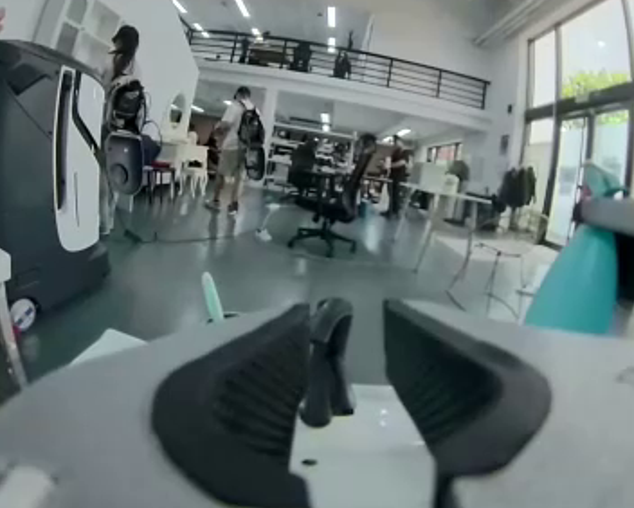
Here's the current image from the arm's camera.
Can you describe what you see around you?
I'm in a bright, open workspace with a grey floor, white walls and an upper level. My gripper is near a pale surface in the foreground, and a few people are standing among desks and chairs further back. Tall windows on the right let in daylight.
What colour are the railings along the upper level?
The railings are black.
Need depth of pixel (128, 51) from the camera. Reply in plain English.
In this image, the depth of pixel (128, 51) is roughly 1.37 m.
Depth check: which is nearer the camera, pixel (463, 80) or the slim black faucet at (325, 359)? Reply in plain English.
Checking pixel (463, 80) against the slim black faucet at (325, 359), the one with less depth is the slim black faucet at (325, 359).
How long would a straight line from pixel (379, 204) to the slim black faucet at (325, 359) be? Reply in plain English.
In the real scene, pixel (379, 204) and the slim black faucet at (325, 359) are separated by 4.83 m, point to point.
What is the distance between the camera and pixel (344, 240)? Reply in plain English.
Seen from the camera, pixel (344, 240) lies at a depth of 2.55 m.
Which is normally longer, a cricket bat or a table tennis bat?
A cricket bat.
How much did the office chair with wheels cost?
I can't tell the chair's price from a photo.
